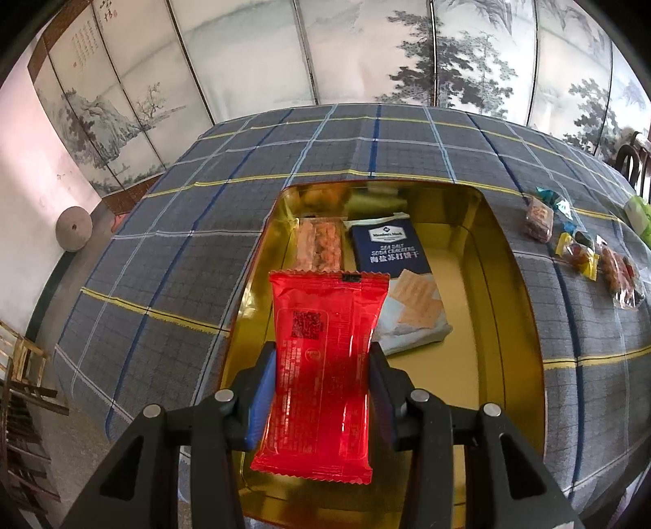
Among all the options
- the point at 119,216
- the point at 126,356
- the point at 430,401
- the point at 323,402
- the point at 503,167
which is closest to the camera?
the point at 430,401

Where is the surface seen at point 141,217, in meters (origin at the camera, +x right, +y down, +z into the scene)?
(-0.308, -0.110, 0.337)

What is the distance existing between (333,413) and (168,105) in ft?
4.637

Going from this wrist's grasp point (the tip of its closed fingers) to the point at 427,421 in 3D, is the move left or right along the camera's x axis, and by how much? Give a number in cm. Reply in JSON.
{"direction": "right", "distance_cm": 3.2}

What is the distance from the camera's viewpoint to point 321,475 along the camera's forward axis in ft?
0.273

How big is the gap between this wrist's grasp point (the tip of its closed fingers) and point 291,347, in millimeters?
27

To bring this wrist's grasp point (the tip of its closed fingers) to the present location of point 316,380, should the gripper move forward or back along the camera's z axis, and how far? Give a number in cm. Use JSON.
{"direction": "back", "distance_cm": 2.9}

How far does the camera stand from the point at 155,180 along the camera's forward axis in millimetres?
1271

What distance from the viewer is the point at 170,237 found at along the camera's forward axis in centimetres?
28.2

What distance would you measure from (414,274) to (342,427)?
12.0 centimetres

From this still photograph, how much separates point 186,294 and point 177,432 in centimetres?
18.6

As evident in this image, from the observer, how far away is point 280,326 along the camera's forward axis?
0.113 metres

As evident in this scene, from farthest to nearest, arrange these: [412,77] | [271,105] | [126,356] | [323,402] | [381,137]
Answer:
1. [271,105]
2. [412,77]
3. [381,137]
4. [126,356]
5. [323,402]

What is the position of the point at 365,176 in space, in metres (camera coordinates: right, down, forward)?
(0.054, -0.126, 0.280)

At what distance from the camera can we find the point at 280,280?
121 millimetres

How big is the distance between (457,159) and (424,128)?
0.386ft

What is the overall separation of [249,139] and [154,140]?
1126 millimetres

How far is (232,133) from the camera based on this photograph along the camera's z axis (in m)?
0.468

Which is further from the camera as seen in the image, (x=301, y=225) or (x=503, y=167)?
(x=503, y=167)

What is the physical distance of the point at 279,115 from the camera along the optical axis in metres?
0.485

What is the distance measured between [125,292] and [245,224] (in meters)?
0.180

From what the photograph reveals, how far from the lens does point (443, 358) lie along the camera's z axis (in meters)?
0.152

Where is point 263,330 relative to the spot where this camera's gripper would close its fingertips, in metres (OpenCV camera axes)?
(-0.040, 0.000, 0.040)

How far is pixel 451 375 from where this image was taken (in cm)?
14.4

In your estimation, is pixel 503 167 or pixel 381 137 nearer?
pixel 503 167

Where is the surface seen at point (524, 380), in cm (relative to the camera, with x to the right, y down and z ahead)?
(12.1, 5.9, 10.2)

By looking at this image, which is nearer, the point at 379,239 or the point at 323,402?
the point at 323,402
